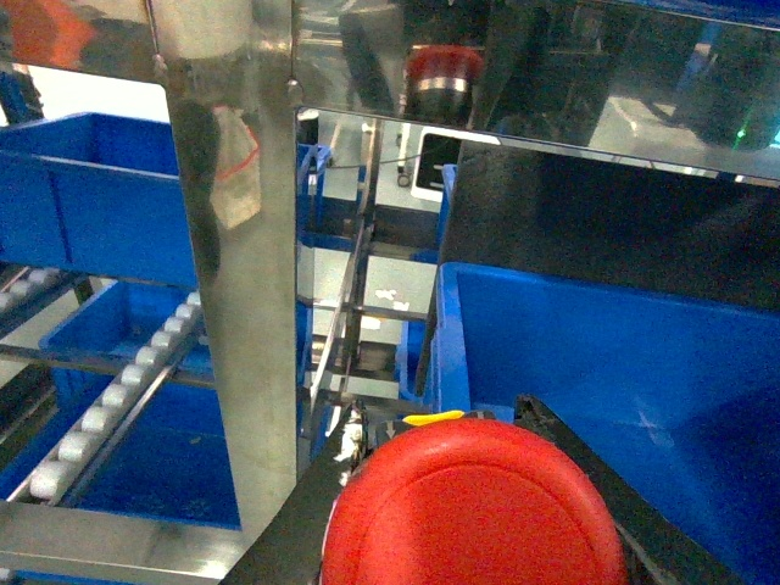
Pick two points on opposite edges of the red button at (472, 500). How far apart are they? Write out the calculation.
True size: about 3.4 cm
Edges: (335, 500), (602, 500)
Size in pixels = 602 - 335 = 267 px
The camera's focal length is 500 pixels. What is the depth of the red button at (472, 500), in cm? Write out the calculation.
Distance from the camera = focal length * true size / size in pixels = 500 * 3.4 / 267 = 6.4 cm
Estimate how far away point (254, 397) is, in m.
0.214
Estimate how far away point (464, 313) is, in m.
0.487
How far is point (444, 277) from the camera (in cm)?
45.0
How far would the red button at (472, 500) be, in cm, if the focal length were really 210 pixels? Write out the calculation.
Distance from the camera = focal length * true size / size in pixels = 210 * 3.4 / 267 = 2.7 cm
